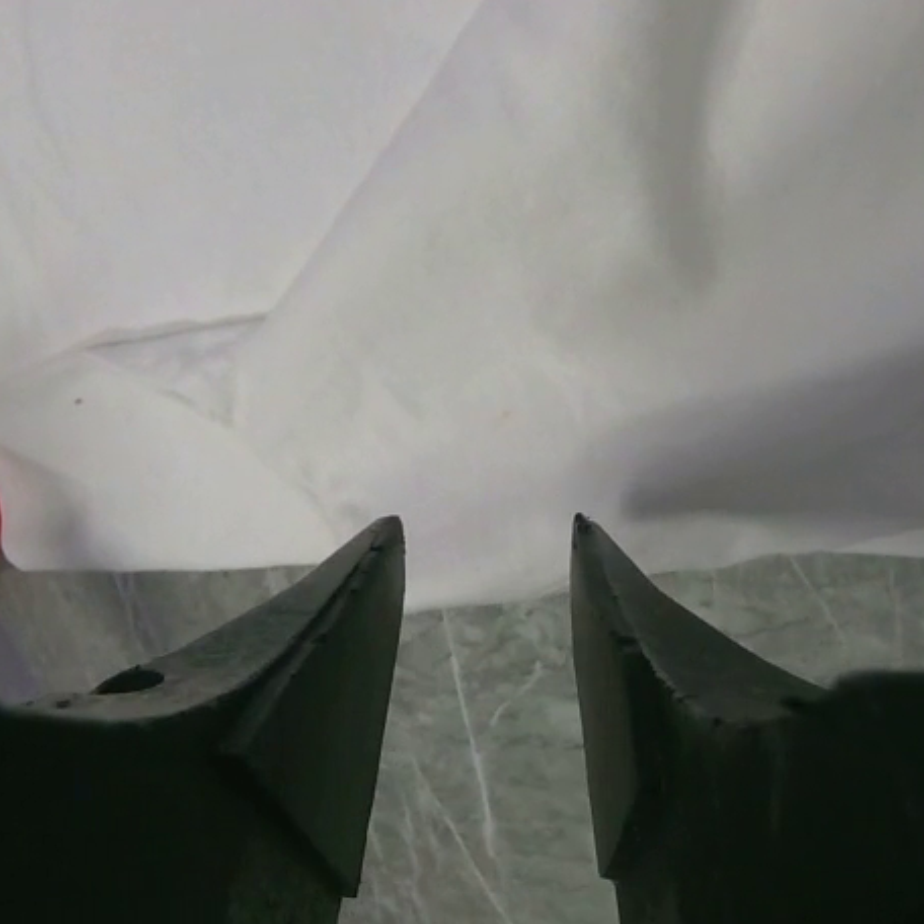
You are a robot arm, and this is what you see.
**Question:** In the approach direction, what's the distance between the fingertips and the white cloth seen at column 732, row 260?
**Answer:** 0.045 meters

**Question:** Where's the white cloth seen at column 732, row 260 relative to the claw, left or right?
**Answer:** Right

